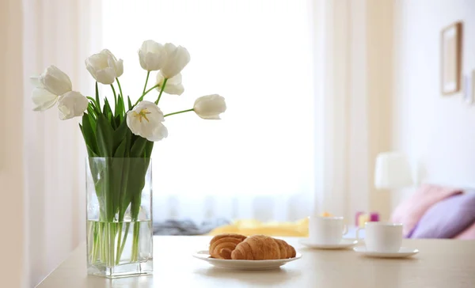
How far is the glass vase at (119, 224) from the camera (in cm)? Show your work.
Endpoints: (118, 158), (118, 277)
Actual size ≈ 22.8 cm
Size in pixels = 277 − 158 = 119 px
Focal length ≈ 960 px
Depth = focal length × actual size / size in pixels = 960 × 22.8 / 119 = 183.9 cm
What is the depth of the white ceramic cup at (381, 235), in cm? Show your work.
Endpoints: (364, 237), (402, 237)
Actual size ≈ 8.3 cm
Size in pixels = 402 − 364 = 38 px
Depth = focal length × actual size / size in pixels = 960 × 8.3 / 38 = 209.7 cm
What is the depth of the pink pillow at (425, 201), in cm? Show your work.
Endpoints: (402, 235), (461, 189)
Actual size ≈ 34.6 cm
Size in pixels = √((461 − 402)² + (235 − 189)²) = 75 px
Depth = focal length × actual size / size in pixels = 960 × 34.6 / 75 = 442.9 cm
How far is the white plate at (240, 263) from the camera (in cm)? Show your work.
Endpoints: (192, 254), (300, 258)
Actual size ≈ 21.3 cm
Size in pixels = √((300 − 192)² + (258 − 254)²) = 108 px
Depth = focal length × actual size / size in pixels = 960 × 21.3 / 108 = 189.3 cm
